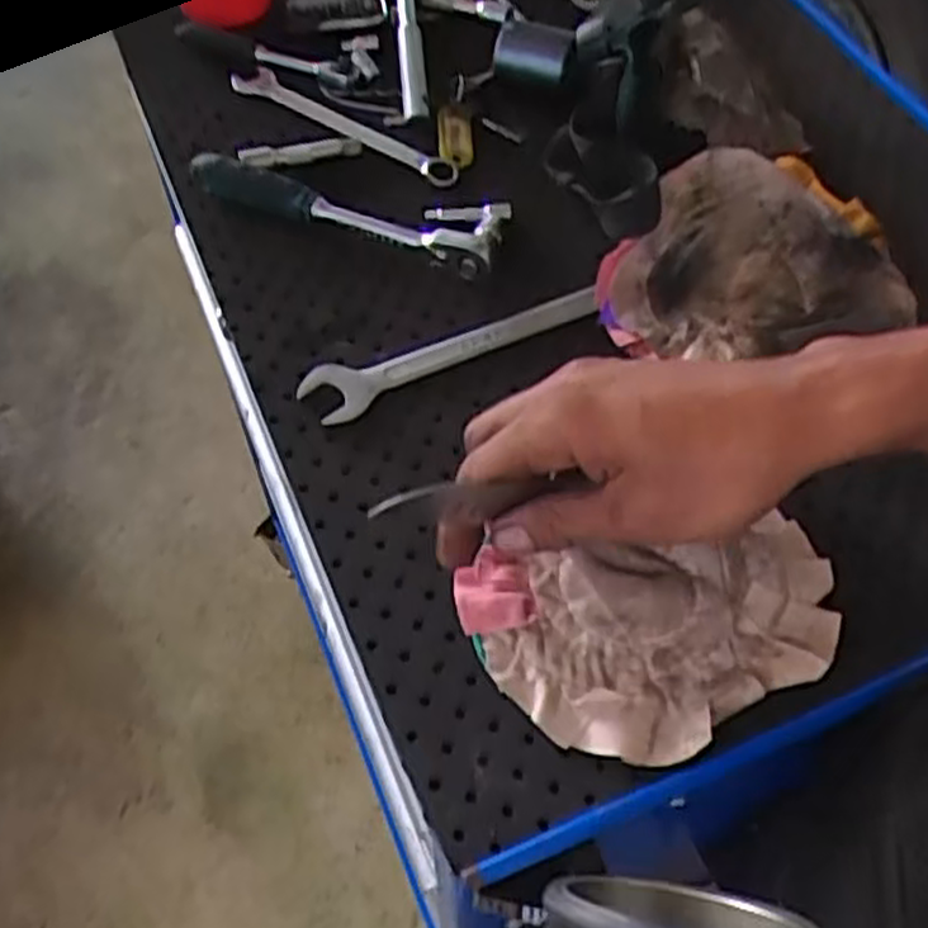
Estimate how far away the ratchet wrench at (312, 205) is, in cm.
56.3
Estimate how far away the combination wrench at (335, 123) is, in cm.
62.1
